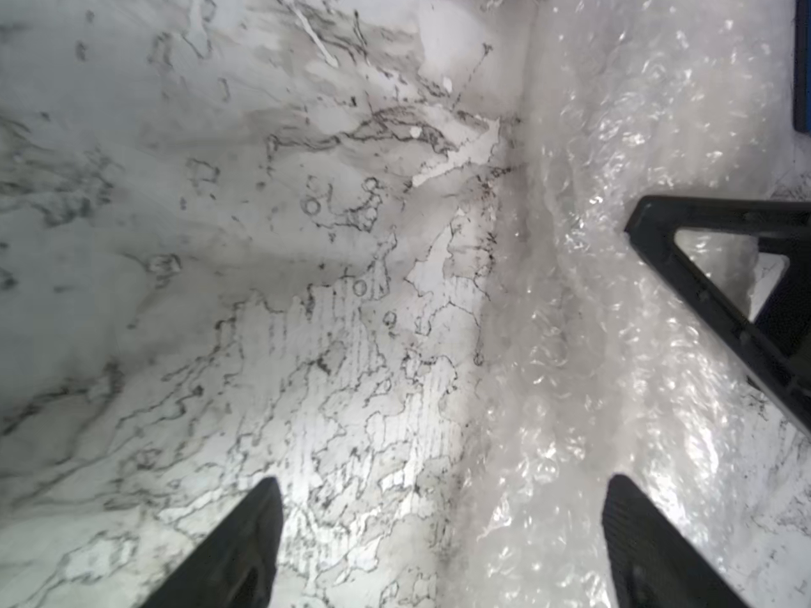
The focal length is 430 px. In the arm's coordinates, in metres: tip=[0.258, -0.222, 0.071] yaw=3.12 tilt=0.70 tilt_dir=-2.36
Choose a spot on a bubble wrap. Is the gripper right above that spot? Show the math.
Bubble wrap: pixel (658, 96)
Where the gripper would land: (347, 414)
Offset right in the picture ≈ 0.111 m
Offset up in the picture ≈ 0.107 m
Picture right, in the arm's axes = (cos(yaw), sin(yaw)) = (cos(3.12), sin(3.12)) = (-1.000, 0.022)
Picture up, in the arm's axes = (-sin(yaw), cos(yaw)) = (-0.022, -1.000)
Move = offset right * picture right + offset up * picture up = 0.111 * (-1.000, 0.022) + 0.107 * (-0.022, -1.000) = (-0.113, -0.105) m
New position = tip + move = (0.258, -0.222) + (-0.113, -0.105) = (0.145, -0.327) m
Length of the move = sqrt((-0.113)^2 + (-0.105)^2) = 0.154 m
Lined up (within 0.02 m)? 0.154 >= 0.02, so no
